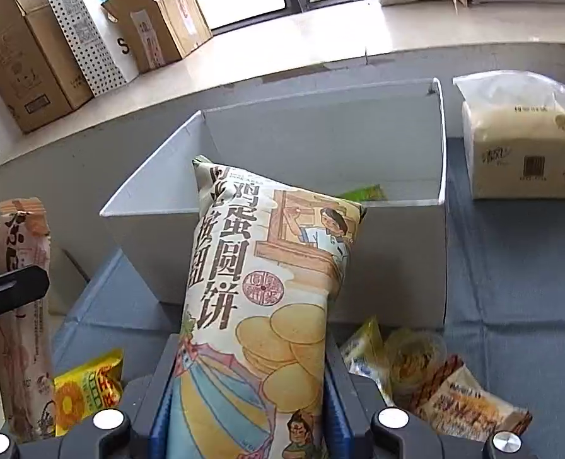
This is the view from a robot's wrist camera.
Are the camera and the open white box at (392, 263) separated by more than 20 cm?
Yes.

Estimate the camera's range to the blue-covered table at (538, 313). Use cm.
I'd estimate 25.3 cm.

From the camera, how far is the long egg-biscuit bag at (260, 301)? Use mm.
Maybe 98 mm.

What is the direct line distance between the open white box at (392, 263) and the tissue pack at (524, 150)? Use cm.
Around 20.3 cm.

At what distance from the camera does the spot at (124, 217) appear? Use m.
Approximately 0.310 m.

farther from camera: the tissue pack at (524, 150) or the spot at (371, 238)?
That would be the tissue pack at (524, 150).

